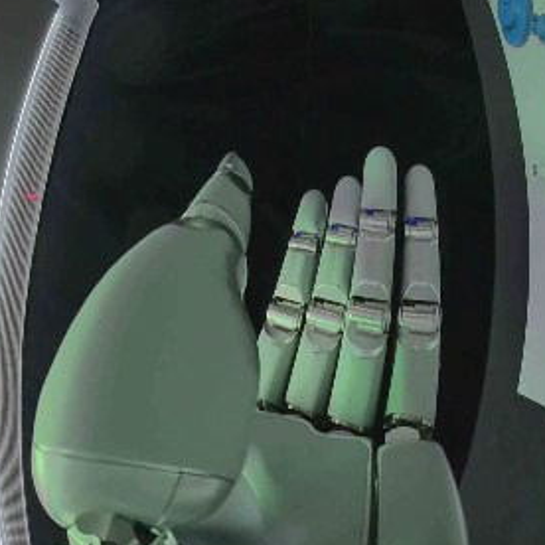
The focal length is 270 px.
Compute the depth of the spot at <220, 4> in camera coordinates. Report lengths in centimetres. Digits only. 68.1
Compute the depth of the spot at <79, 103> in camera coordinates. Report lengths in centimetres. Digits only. 90.5
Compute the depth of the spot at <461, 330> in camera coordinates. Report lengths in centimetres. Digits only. 45.2
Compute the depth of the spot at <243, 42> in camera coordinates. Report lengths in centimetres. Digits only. 64.4
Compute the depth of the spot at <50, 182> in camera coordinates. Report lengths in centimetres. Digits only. 94.2
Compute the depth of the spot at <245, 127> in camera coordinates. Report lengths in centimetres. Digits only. 62.6
